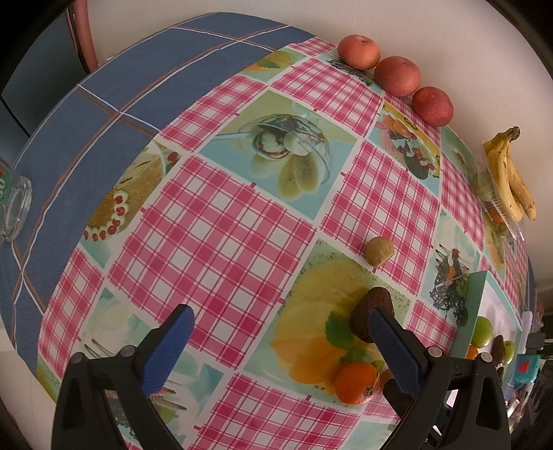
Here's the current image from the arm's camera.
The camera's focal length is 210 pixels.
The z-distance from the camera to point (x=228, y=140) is 17.0 centimetres.
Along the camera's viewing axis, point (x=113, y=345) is 11.2 centimetres out.
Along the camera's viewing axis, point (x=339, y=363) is 14.6 centimetres out.
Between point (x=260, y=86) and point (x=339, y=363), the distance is 28.7 centimetres.
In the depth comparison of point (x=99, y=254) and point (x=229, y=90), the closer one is point (x=99, y=254).
